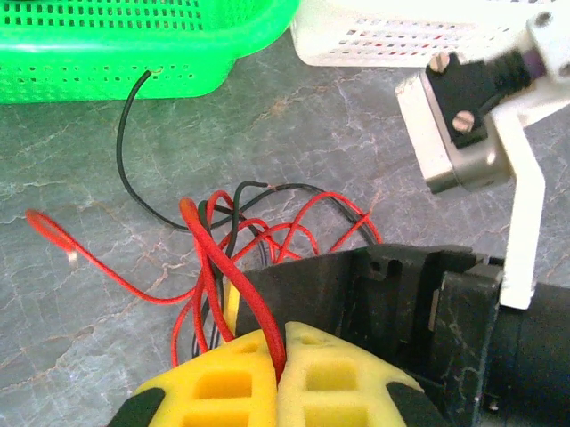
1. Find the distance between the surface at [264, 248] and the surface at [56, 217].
13.5 centimeters.
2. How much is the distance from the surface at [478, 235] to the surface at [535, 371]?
24.2 centimeters.
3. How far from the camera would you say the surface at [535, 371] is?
8.3 centimeters.
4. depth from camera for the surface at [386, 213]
28.1 centimeters.
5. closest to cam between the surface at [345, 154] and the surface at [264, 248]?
The surface at [264, 248].
